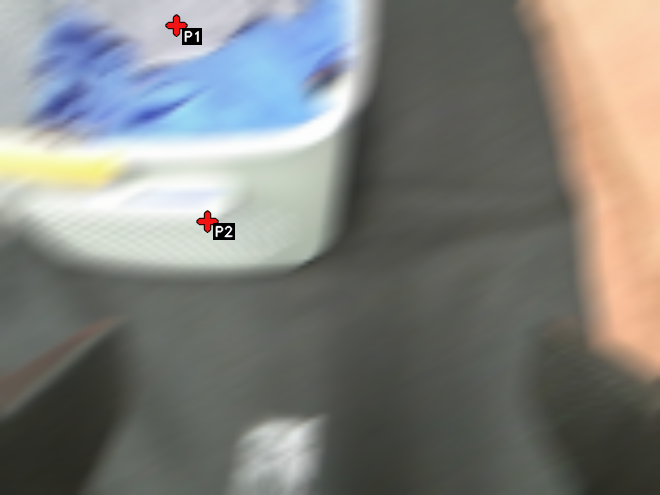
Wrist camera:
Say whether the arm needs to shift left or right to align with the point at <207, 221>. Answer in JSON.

{"answer": "left"}

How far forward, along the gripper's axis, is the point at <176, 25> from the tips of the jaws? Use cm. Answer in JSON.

{"answer_cm": 38.2}

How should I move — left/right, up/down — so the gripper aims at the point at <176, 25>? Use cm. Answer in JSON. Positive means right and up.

{"right_cm": -12.7, "up_cm": 7.7}

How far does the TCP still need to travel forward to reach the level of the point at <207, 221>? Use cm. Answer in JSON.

{"answer_cm": 19.7}

